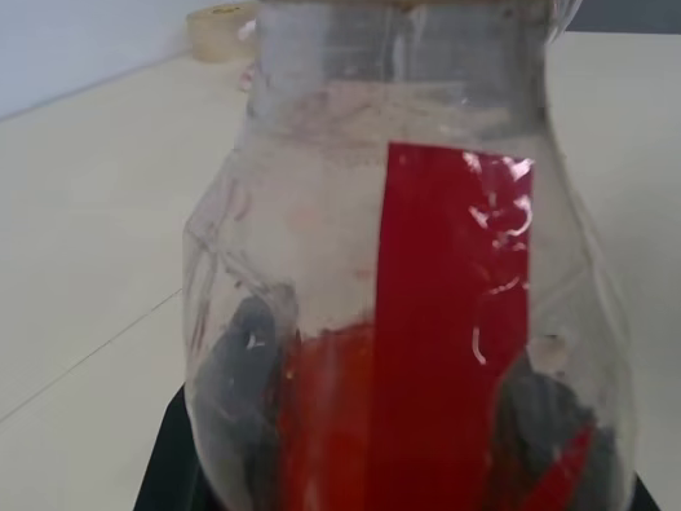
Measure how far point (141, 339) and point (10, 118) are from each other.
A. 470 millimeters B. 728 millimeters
A. 470 millimeters
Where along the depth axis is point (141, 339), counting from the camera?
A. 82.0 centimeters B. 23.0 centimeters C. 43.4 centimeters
B. 23.0 centimeters
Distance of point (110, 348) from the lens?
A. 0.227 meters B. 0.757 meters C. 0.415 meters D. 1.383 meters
A. 0.227 meters
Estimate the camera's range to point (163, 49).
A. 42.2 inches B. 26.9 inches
B. 26.9 inches
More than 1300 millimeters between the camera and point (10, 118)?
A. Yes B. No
B. No
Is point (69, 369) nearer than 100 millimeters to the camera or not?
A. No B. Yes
A. No
